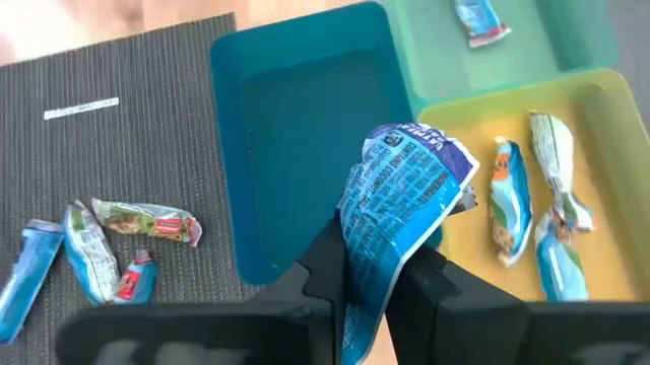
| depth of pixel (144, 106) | 41 centimeters |
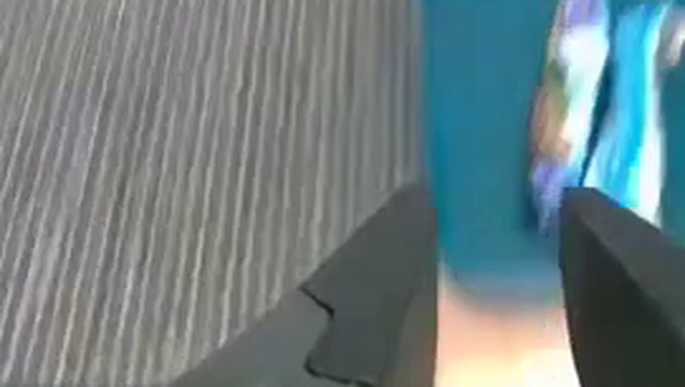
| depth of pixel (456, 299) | 35 centimeters |
